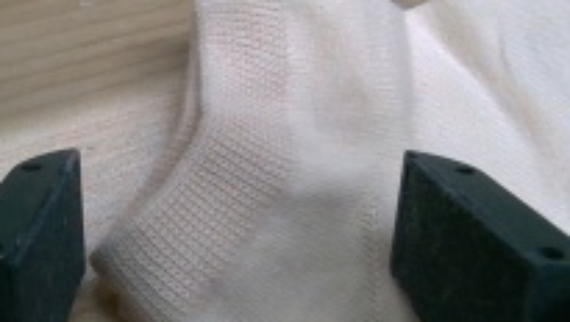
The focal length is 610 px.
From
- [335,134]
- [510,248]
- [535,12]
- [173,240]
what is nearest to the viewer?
[510,248]

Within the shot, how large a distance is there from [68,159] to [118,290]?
0.089ft

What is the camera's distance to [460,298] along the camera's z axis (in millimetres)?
85

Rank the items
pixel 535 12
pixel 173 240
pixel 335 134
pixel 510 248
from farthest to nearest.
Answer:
pixel 535 12
pixel 335 134
pixel 173 240
pixel 510 248

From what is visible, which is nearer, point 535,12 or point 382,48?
point 382,48

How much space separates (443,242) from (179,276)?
0.042 metres

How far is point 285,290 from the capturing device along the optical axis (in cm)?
11.0

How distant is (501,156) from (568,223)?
0.77 inches

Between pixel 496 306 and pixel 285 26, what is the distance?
0.228 ft

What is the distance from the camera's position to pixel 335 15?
0.421ft

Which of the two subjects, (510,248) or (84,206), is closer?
(510,248)

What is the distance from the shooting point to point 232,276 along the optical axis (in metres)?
0.106

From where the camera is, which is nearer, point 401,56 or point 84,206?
point 84,206

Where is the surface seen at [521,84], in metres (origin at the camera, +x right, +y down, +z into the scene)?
(0.052, -0.017, 0.147)

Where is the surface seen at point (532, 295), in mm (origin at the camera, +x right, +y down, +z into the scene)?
(27, 15, 73)

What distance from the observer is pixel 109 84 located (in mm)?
130

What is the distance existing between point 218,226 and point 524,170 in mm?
72

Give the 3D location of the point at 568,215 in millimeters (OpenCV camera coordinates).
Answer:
(60, 12, 141)

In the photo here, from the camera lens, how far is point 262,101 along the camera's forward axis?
0.389 feet

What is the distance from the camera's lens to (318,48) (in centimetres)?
12.6

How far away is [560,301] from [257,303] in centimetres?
5.0

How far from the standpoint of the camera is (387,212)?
111 mm

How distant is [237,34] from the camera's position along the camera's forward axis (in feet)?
0.399
